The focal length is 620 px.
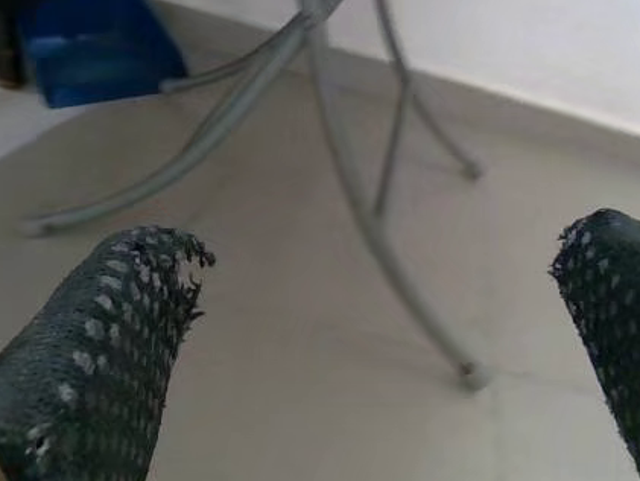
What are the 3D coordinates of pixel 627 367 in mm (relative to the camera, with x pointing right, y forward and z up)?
(40, 79, -16)

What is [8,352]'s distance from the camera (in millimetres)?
67

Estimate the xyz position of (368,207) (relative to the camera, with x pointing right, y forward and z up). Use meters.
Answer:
(0.049, 0.619, 0.033)

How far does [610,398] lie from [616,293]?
0.57 inches

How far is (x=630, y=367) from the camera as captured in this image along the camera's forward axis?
7.9 cm

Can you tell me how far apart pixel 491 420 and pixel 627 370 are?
2.135 ft

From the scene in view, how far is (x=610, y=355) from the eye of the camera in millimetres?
83

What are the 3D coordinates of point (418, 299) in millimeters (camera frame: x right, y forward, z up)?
(105, 660, -63)

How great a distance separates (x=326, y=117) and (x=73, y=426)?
0.537m

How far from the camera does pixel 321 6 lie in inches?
20.98

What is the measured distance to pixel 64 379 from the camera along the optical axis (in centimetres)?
6.2

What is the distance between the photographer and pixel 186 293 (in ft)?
0.305

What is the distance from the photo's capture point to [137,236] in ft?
0.288

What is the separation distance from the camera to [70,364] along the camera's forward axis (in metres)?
0.064

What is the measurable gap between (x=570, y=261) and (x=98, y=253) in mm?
71

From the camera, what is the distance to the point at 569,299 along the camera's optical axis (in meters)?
0.097
